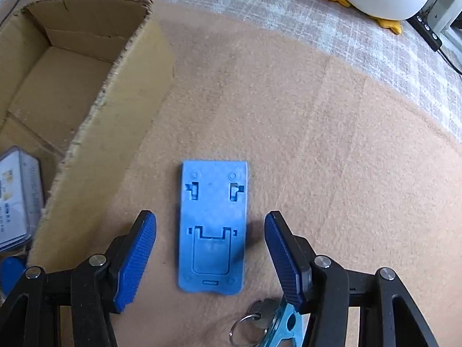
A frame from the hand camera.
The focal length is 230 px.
[request] In a selfie-style mirrored version of this photo, is the cardboard box at [71, 83] on the left side?
Options: no | yes
[reply] no
[request] If this photo were placed immediately to the left of another photo, would the cardboard box at [71, 83] be closer to the join than to this photo's outer edge?
Options: yes | no
[reply] no
